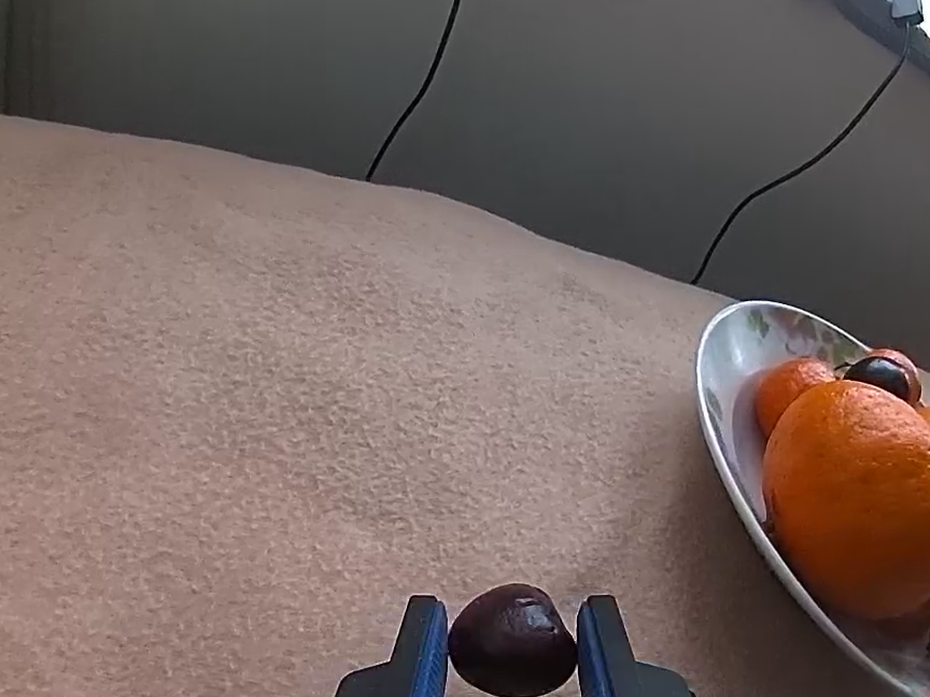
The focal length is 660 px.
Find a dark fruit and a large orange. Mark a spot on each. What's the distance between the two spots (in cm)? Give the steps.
Dark fruit: pixel (510, 644), depth ≈ 12.0 cm
Large orange: pixel (862, 494), depth ≈ 15.8 cm
Gap across the image ≈ 9.6 cm
Depth gap = 15.8 − 12.0 = 3.8 cm
Distance = √(gap across the image² + depth gap²) = √(9.6² + 3.8²) = 10.3 cm
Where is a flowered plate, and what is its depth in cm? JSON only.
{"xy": [743, 339], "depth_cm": 24.4}
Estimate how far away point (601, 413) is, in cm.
21.9
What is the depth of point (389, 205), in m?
0.243
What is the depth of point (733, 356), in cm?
23.7
